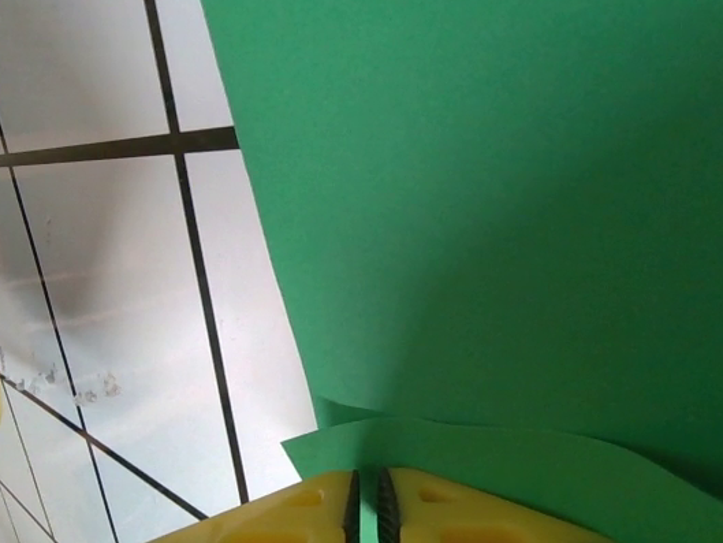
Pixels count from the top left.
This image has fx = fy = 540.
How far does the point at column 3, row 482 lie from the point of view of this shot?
Depth: 341 millimeters.
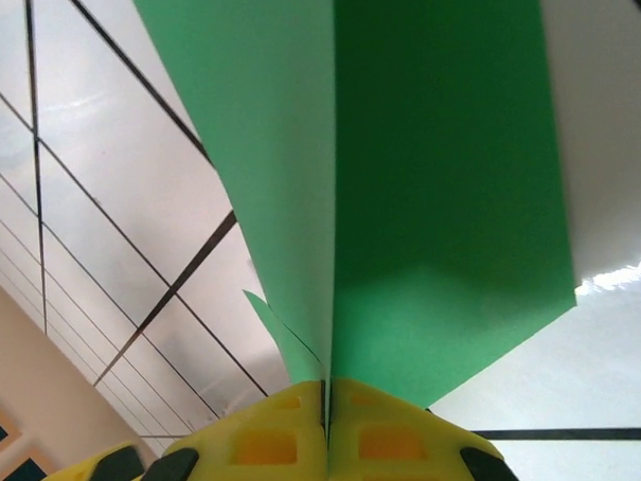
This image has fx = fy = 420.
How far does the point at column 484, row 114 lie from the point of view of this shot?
Depth: 71 millimeters.
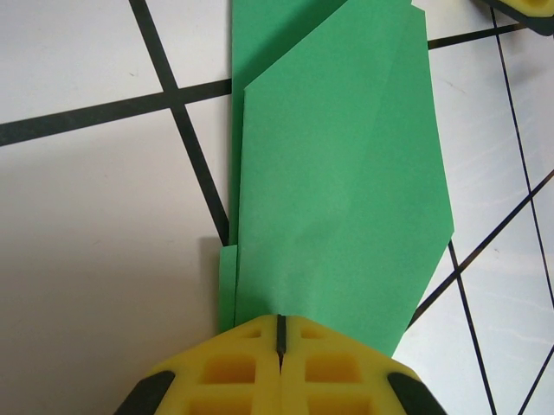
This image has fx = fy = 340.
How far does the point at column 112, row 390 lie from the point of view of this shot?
Depth: 73 millimeters.
